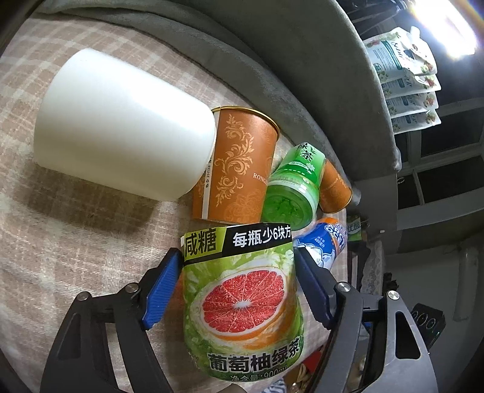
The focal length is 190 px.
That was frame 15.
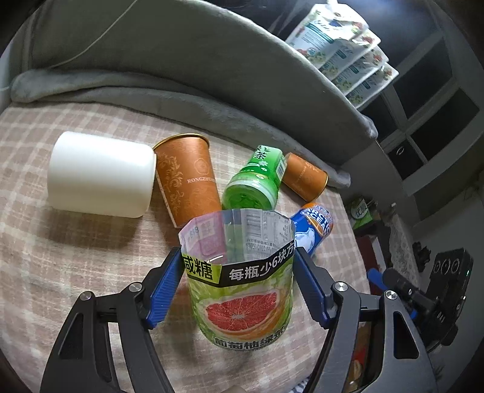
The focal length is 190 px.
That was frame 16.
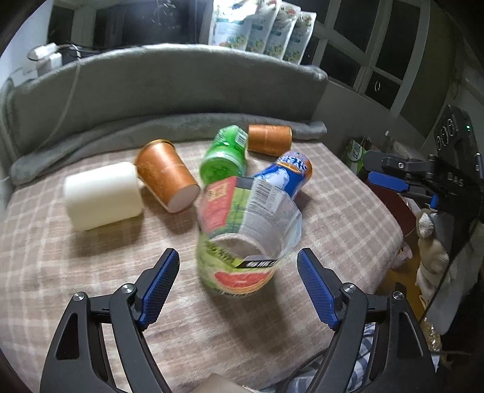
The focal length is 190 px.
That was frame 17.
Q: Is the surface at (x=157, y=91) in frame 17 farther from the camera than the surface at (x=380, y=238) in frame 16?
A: no
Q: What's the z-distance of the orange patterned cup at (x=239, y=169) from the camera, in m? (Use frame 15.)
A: 0.126 m
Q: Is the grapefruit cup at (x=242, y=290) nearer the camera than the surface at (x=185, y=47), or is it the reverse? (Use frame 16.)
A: the grapefruit cup at (x=242, y=290)
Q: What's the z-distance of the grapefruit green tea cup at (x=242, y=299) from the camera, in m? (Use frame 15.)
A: 0.085 m
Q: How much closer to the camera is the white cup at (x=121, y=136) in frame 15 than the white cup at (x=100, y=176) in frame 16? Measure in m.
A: 0.047 m
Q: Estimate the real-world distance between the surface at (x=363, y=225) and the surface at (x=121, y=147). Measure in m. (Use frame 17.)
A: 0.494 m
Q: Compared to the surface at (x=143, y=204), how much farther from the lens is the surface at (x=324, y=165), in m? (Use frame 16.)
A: 0.277 m
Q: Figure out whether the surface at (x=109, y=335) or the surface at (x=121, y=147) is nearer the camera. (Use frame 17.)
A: the surface at (x=109, y=335)
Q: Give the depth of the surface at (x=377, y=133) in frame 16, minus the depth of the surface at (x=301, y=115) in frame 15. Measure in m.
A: 0.126 m
